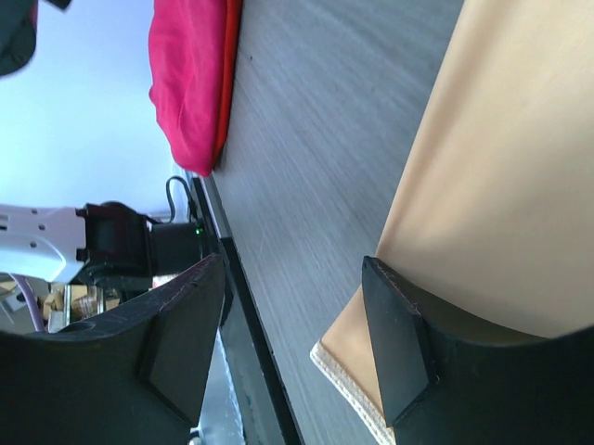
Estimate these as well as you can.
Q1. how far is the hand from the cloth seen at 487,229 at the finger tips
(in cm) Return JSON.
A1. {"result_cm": 7.5}

